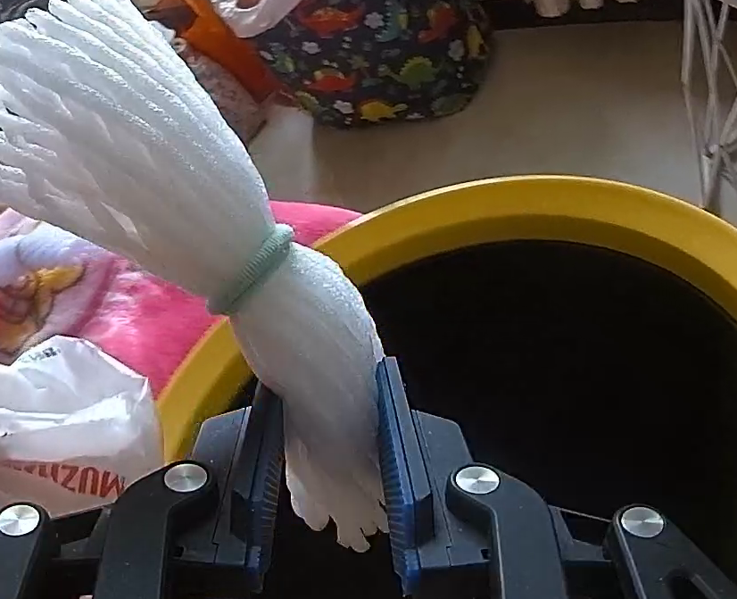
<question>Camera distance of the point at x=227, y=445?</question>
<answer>About 0.090 m.</answer>
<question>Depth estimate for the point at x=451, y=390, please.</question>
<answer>0.270 m or so.</answer>
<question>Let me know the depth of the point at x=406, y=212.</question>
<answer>0.251 m or so.</answer>
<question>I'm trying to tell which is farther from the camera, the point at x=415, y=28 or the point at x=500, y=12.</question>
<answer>The point at x=500, y=12 is the more distant one.</answer>
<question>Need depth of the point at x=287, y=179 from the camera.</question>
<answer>Roughly 1.334 m.</answer>
